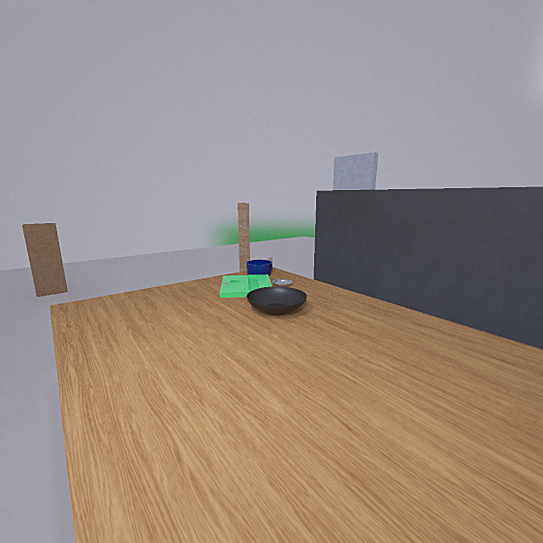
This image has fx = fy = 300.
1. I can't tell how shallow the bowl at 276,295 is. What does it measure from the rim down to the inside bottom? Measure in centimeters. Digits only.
4
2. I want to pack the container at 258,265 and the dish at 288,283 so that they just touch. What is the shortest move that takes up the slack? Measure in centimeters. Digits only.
8
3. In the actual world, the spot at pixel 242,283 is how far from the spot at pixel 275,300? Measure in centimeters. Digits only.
18
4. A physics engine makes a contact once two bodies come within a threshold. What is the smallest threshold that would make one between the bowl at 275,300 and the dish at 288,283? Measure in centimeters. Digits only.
13
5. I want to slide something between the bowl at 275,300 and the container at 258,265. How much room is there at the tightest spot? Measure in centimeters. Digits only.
25
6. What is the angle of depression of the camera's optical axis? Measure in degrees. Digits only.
14
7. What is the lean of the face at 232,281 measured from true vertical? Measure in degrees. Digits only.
88
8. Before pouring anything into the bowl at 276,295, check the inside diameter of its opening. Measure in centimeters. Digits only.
15
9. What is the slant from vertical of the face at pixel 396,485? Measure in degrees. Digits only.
90
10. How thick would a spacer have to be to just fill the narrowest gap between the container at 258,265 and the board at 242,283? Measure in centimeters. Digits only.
2
